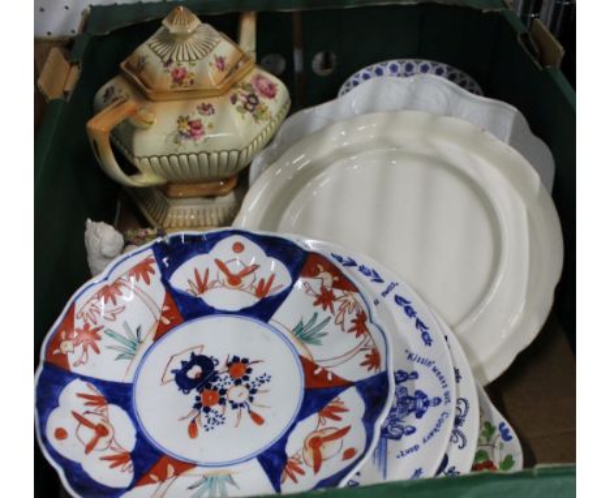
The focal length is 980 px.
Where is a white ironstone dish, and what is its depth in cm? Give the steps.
Position in the image: (426, 220)
Edges: (291, 147), (551, 288)
Apparent size = sqrt((551 - 291)^2 + (288 - 147)^2) = 296 px
True size: about 30.1 cm
Distance = focal length * true size / apparent size = 980 * 30.1 / 296 = 99.7 cm
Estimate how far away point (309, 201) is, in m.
1.017
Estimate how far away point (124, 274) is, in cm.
88.7
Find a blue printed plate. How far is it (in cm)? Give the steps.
Position in the image: (411, 373)
Edges: (369, 258), (429, 475)
Apparent size = sqrt((429 - 369)^2 + (475 - 258)^2) = 225 px
True size: about 19.0 cm
Distance = focal length * true size / apparent size = 980 * 19.0 / 225 = 82.8 cm
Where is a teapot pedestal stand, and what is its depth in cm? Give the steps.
Position in the image: (189, 205)
Edges: (137, 205), (240, 204)
Apparent size = sqrt((240 - 137)^2 + (205 - 204)^2) = 103 px
True size: about 10.7 cm
Distance = focal length * true size / apparent size = 980 * 10.7 / 103 = 101.8 cm
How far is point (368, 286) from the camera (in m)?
0.881
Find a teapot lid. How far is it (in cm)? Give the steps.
Position in the image: (185, 60)
Edges: (121, 64), (248, 56)
Apparent size = sqrt((248 - 121)^2 + (64 - 56)^2) = 127 px
True size: about 12.1 cm
Distance = focal length * true size / apparent size = 980 * 12.1 / 127 = 93.4 cm
